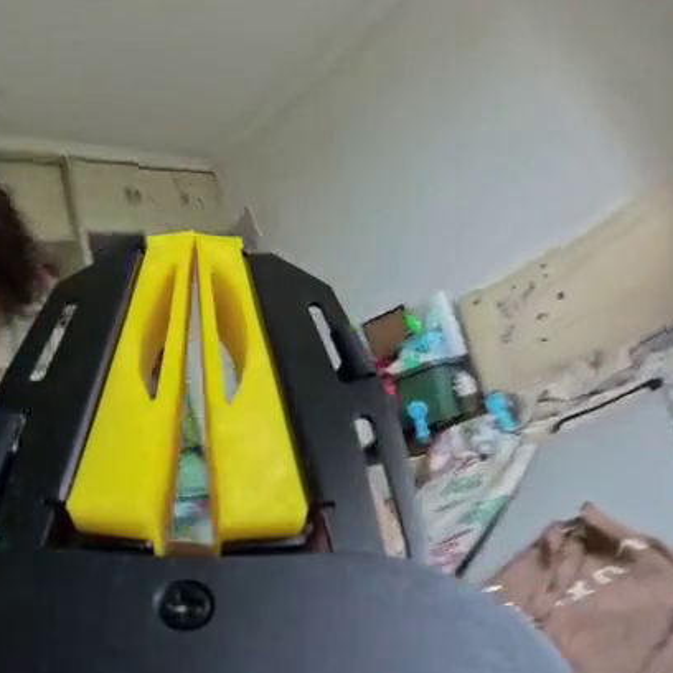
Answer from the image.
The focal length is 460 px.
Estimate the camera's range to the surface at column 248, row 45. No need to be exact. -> 303 centimeters
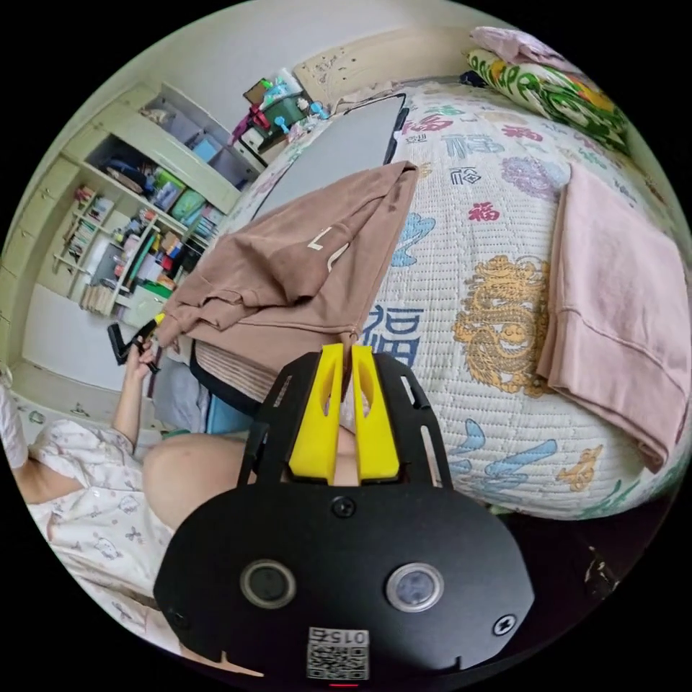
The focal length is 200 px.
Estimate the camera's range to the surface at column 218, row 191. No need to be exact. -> 222 centimeters
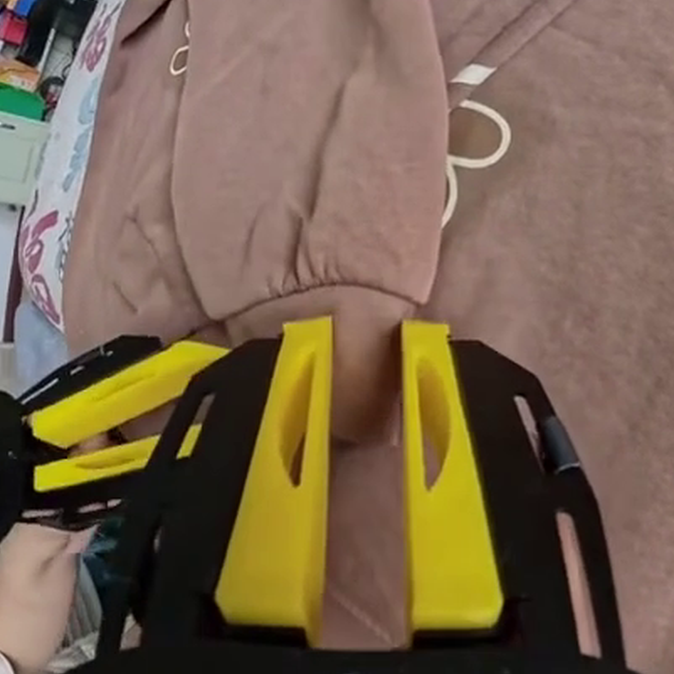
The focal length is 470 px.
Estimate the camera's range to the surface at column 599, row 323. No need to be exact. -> 18 centimeters
